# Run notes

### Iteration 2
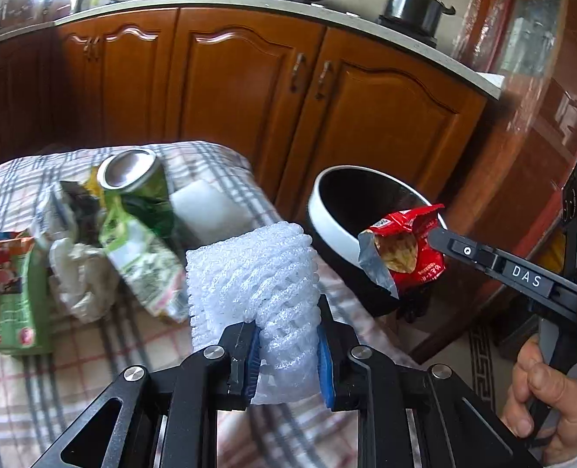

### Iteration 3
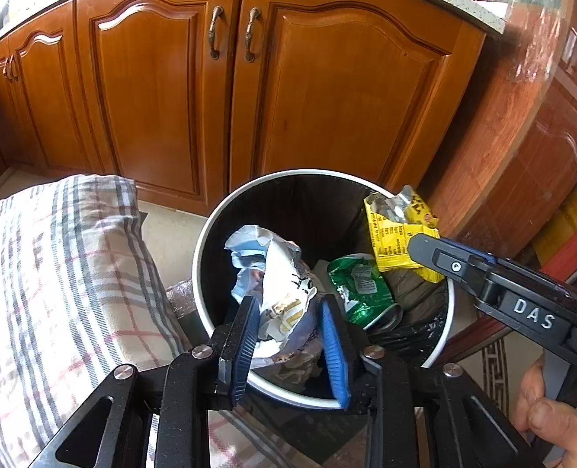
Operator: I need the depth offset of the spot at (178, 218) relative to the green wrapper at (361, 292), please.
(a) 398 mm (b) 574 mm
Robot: b
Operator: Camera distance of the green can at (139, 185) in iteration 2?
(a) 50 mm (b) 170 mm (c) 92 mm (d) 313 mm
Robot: b
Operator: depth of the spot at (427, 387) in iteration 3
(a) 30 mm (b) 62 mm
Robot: b
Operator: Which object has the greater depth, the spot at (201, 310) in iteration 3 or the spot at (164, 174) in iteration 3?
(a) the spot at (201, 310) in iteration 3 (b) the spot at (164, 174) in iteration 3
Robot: b
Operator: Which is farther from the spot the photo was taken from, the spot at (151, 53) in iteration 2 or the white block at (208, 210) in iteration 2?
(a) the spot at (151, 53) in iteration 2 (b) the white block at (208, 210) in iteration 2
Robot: a
